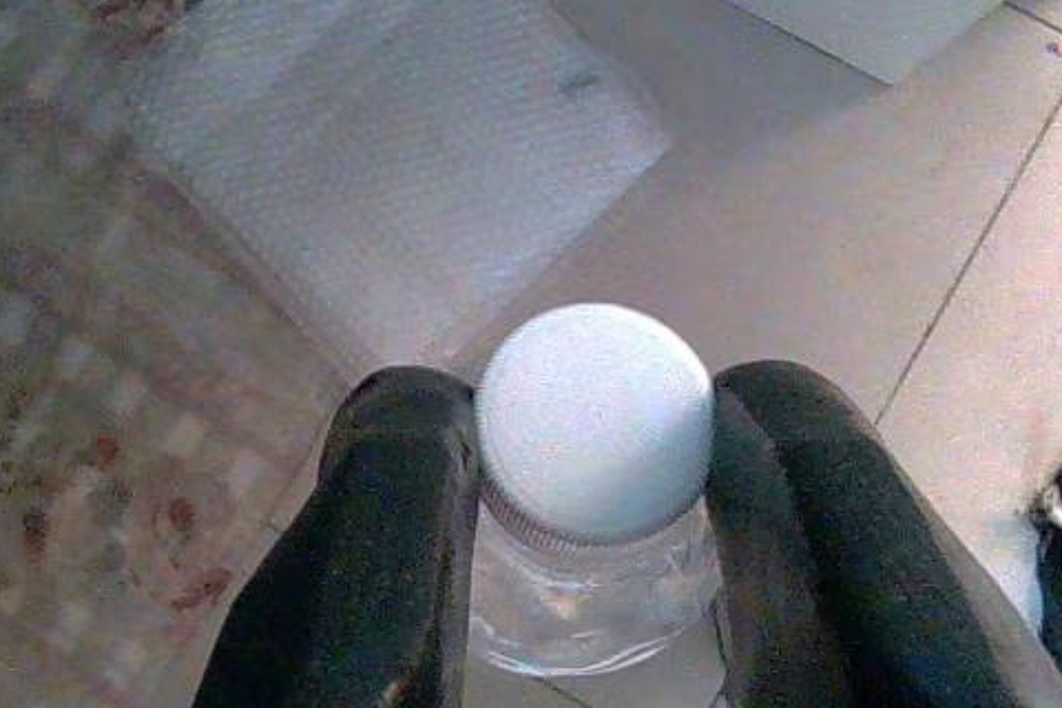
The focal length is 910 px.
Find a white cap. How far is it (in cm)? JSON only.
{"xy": [594, 397], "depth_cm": 9.4}
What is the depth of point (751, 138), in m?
0.631
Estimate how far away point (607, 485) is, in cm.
9.1
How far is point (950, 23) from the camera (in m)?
0.514
